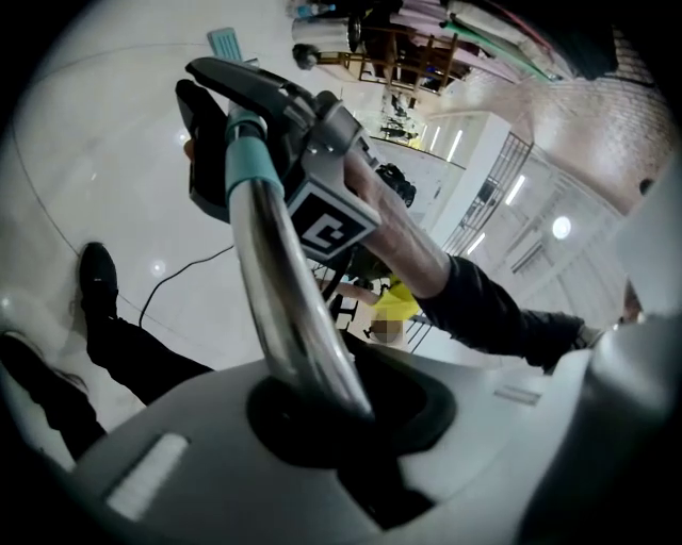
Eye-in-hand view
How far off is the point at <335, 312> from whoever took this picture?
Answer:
It's 59.5 in away.
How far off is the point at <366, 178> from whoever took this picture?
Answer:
It's 5.8 in away.
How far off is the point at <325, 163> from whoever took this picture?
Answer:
It's 4.1 in away.
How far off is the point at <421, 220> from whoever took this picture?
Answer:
It's 132.2 in away.
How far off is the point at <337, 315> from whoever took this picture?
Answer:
It's 59.4 in away.
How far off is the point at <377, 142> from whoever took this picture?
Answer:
It's 86.4 in away.
